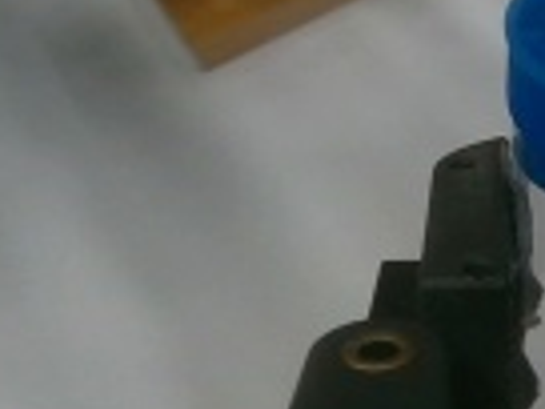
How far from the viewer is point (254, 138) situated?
11.03 inches

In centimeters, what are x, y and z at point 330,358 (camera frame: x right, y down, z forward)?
(0.5, 1.3, 7.2)

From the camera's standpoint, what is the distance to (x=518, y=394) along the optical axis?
0.266ft

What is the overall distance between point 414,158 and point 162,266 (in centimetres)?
7.9

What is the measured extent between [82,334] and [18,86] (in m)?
0.100

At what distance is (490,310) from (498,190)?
0.018 meters

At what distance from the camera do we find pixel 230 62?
30.0cm

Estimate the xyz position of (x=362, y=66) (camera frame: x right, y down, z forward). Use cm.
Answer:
(3.0, -4.6, 28.8)

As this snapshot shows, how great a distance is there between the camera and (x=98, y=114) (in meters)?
0.299

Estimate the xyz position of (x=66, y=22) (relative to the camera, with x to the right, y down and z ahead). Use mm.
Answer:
(-69, -64, 328)

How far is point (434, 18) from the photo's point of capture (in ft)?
0.962

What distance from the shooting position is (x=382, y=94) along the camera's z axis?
0.917 ft

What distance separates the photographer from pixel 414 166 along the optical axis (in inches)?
10.27

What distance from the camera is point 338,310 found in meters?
0.241

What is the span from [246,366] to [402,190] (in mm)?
67

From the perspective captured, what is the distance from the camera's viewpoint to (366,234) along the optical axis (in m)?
0.252
